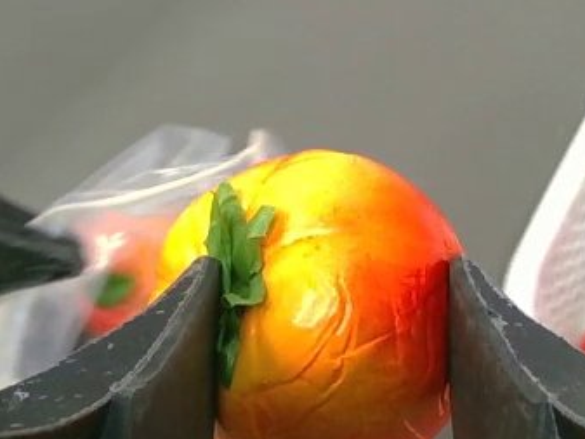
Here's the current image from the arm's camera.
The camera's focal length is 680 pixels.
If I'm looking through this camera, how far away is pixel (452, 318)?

I'd say 127mm.

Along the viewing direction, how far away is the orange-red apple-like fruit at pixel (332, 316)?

The camera is 124mm from the orange-red apple-like fruit at pixel (332, 316).

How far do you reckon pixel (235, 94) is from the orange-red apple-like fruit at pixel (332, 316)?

394mm or so.

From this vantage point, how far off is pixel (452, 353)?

About 127mm from the camera.

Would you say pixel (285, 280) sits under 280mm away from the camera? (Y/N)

Y.

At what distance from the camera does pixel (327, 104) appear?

About 470mm.

